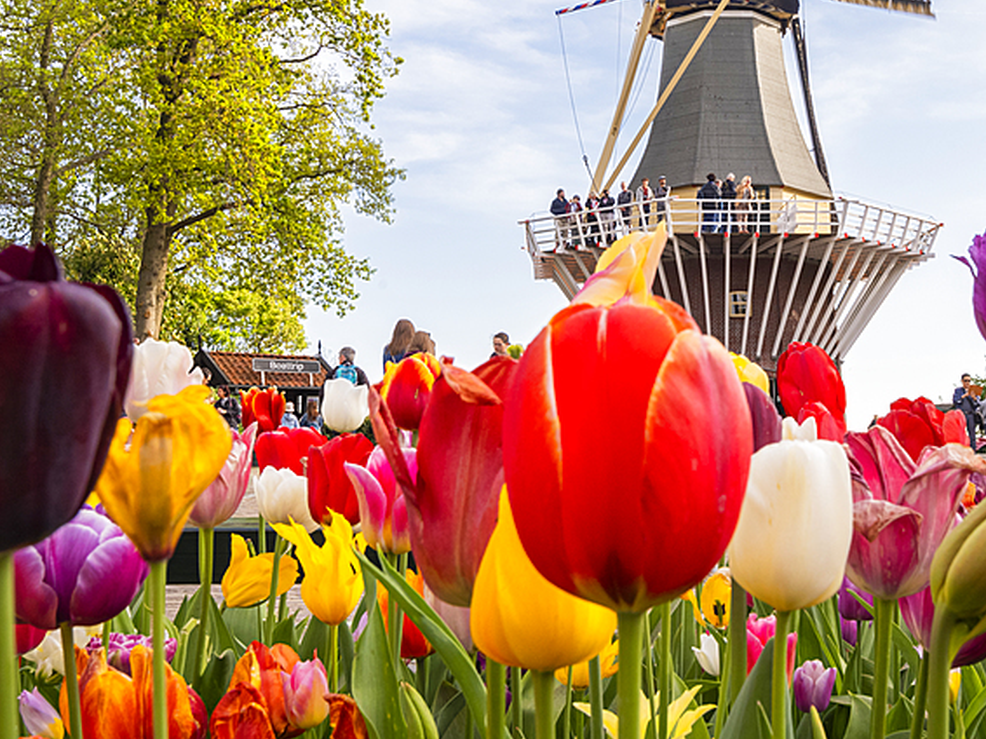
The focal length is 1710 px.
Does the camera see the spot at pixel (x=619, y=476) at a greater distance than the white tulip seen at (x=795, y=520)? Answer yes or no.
No.
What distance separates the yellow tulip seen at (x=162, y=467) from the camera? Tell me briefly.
The estimated depth of the yellow tulip seen at (x=162, y=467) from the camera is 24.4 inches.
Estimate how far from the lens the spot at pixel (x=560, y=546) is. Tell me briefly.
The spot at pixel (x=560, y=546) sits 16.3 inches from the camera.
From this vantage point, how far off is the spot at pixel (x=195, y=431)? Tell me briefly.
Along the camera's viewing axis, the spot at pixel (x=195, y=431) is 24.3 inches out.
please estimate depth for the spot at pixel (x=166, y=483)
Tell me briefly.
The range from the camera to the spot at pixel (x=166, y=483) is 24.5 inches.
